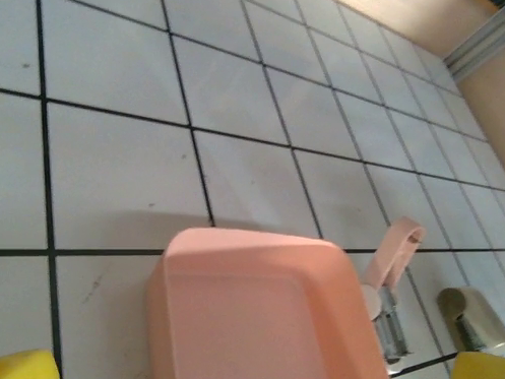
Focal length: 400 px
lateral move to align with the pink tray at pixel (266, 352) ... Right by 9 mm.
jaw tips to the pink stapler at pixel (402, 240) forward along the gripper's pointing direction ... 175 mm.
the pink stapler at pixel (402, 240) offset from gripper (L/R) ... Right by 104 mm.
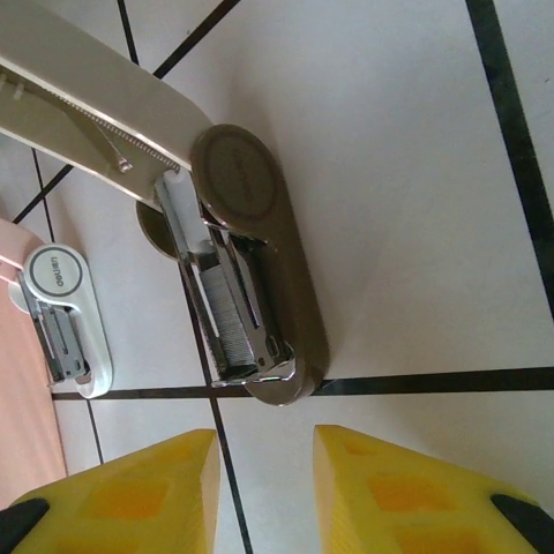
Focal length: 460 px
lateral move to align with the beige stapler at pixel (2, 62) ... Left by 44 mm.
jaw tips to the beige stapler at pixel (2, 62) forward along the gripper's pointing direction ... 15 mm.
